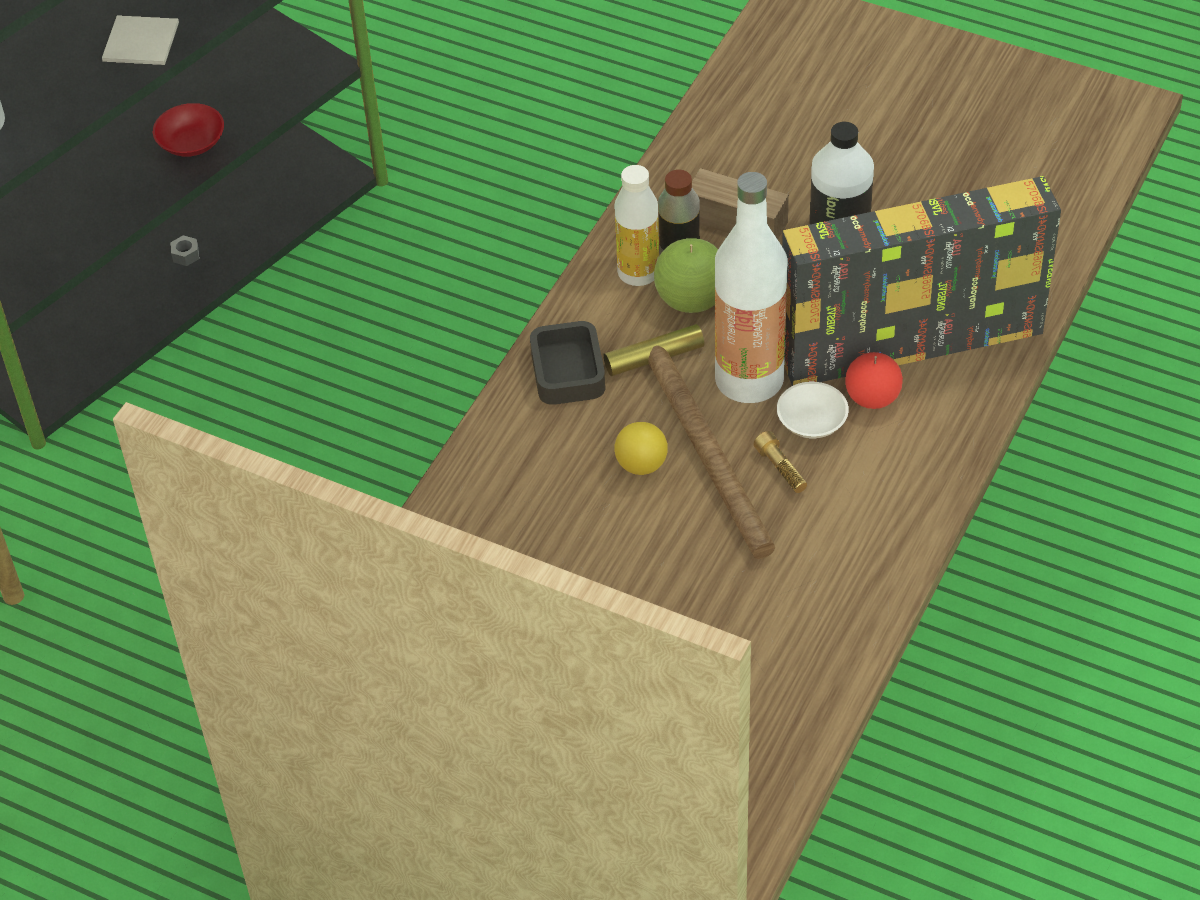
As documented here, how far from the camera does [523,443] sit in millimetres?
2761

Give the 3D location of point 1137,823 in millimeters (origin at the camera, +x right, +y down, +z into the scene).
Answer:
(662, 460, 3134)

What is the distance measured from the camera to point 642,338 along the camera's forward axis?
2.851 m

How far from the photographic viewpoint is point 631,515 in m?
2.693

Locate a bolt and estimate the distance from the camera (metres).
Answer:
(779, 460), 2.708 metres

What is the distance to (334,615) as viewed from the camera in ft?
7.123

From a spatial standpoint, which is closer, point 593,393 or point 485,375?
point 593,393

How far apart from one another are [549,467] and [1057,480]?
1004 millimetres

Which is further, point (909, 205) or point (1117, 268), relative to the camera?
point (1117, 268)

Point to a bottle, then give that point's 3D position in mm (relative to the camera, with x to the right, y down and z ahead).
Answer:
(841, 177), at (267, -302, 2817)

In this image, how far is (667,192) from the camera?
9.355 feet

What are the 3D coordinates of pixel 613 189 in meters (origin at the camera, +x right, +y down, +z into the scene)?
(0.020, -0.395, 3.863)

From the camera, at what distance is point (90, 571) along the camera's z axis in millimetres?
3438

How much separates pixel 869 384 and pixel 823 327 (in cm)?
7.9

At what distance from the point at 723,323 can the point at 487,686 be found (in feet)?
2.285

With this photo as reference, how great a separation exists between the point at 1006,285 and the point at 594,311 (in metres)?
0.464

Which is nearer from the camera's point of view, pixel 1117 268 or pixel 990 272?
pixel 990 272

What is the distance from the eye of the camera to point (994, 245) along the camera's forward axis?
269.8 centimetres

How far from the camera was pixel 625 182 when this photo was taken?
109.97 inches
